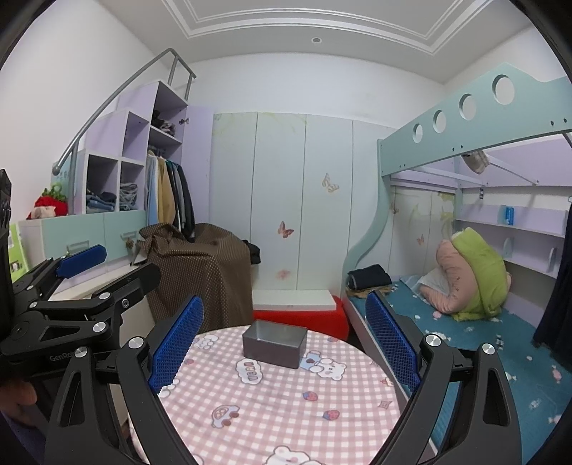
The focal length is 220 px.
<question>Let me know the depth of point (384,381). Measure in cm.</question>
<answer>It's 38.4 cm away.</answer>
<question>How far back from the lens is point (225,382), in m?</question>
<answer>About 0.402 m.</answer>
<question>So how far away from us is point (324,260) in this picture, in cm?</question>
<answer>Approximately 180.4 cm.</answer>
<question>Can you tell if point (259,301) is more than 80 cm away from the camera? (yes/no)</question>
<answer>yes</answer>
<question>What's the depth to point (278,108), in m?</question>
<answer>Looks like 1.653 m.</answer>
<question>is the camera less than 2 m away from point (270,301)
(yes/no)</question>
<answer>yes</answer>
